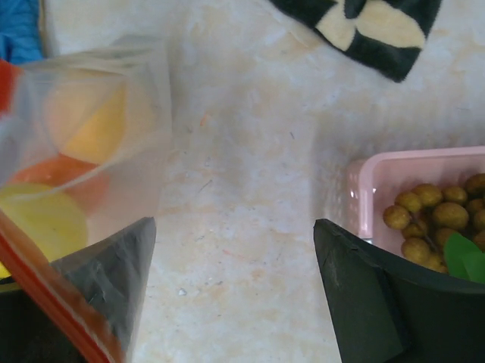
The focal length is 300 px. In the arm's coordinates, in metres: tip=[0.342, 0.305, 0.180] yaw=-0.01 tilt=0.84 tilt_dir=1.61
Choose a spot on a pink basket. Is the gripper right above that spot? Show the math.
Pink basket: pixel (398, 175)
Where the gripper would land: (245, 197)
Offset right in the picture ≈ 0.155 m
Offset up in the picture ≈ 0.024 m
Picture right, in the arm's axes = (cos(yaw), sin(yaw)) = (cos(-0.01), sin(-0.01)) = (1.000, -0.010)
Picture up, in the arm's axes = (-sin(yaw), cos(yaw)) = (0.010, 1.000)
Move = offset right × picture right + offset up × picture up = 0.155 × (1.000, -0.010) + 0.024 × (0.010, 1.000) = (0.155, 0.022) m
Target = tip + move = (0.342, 0.305) + (0.155, 0.022) = (0.497, 0.327) m
Length of the move = √(0.155² + 0.022²) = 0.157 m
Lined up (within 0.02 m)? 0.157 ≥ 0.02, so no
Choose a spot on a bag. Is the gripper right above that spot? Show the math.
Bag: pixel (86, 117)
Where the gripper would land: (245, 197)
Offset right in the picture ≈ -0.157 m
Offset up in the picture ≈ 0.079 m
Picture right, in the arm's axes = (cos(yaw), sin(yaw)) = (cos(-0.01), sin(-0.01)) = (1.000, -0.010)
Picture up, in the arm's axes = (-sin(yaw), cos(yaw)) = (0.010, 1.000)
Move = offset right × picture right + offset up × picture up = -0.157 × (1.000, -0.010) + 0.079 × (0.010, 1.000) = (-0.156, 0.081) m
Target = tip + move = (0.342, 0.305) + (-0.156, 0.081) = (0.186, 0.386) m
Length of the move = √((-0.156)² + 0.081²) = 0.176 m
Lined up (within 0.02 m)? 0.176 ≥ 0.02, so no
